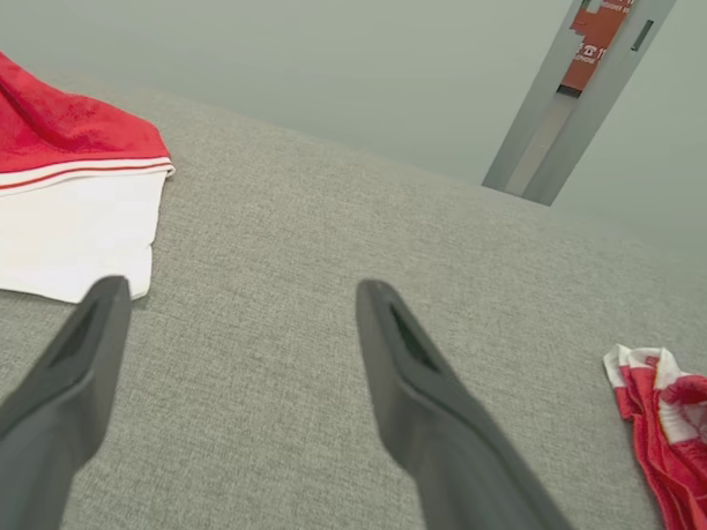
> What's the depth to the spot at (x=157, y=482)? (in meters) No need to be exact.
The spot at (x=157, y=482) sits 0.19 meters from the camera.
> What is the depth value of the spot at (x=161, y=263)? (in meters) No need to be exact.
Seen from the camera, the spot at (x=161, y=263) lies at a depth of 0.27 meters.
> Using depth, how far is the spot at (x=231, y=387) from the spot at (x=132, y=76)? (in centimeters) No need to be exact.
Measured in 3D, the distance from the spot at (x=231, y=387) to the spot at (x=132, y=76) is 66 centimeters.
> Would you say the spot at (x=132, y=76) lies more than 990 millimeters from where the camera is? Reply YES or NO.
NO
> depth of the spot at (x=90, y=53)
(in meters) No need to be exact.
Seen from the camera, the spot at (x=90, y=53) lies at a depth of 0.73 meters.
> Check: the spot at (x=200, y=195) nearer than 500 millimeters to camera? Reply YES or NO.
YES
